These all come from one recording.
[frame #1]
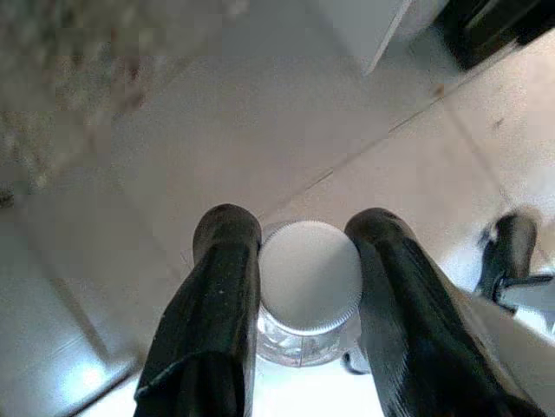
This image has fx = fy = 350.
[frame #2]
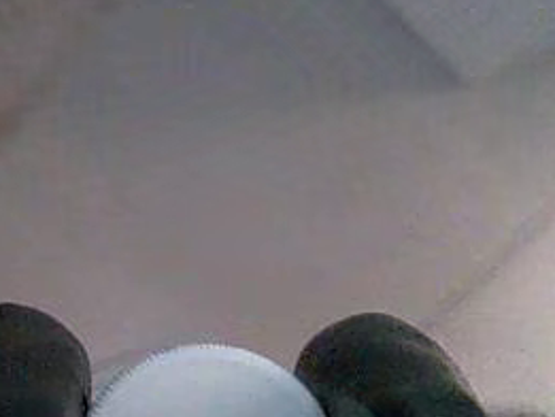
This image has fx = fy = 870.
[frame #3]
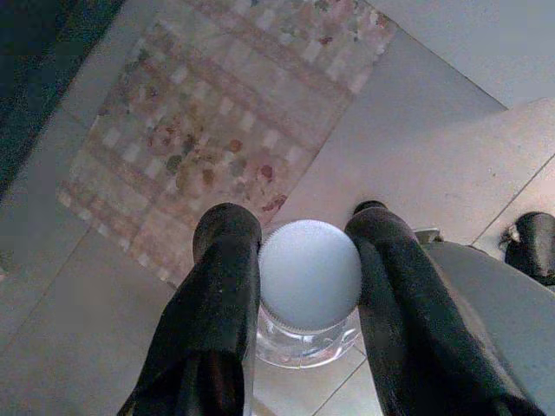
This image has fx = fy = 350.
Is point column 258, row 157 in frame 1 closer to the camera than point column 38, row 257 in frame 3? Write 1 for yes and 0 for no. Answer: 1
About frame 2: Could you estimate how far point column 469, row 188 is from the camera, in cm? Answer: 66.7
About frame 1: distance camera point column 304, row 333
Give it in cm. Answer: 8.3
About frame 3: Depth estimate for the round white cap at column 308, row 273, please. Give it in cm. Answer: 8.7
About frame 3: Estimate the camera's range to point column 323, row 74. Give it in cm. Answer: 63.4
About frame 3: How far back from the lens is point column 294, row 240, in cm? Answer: 8.9
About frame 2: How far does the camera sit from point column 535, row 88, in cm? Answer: 67.6
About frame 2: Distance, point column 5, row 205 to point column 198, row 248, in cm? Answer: 14.9
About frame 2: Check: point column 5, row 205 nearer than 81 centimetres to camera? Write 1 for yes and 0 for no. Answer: 1
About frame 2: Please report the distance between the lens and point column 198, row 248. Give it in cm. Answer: 64.5
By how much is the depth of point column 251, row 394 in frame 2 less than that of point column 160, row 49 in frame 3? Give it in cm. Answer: 58.6
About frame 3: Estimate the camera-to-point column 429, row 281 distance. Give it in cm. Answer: 6.6
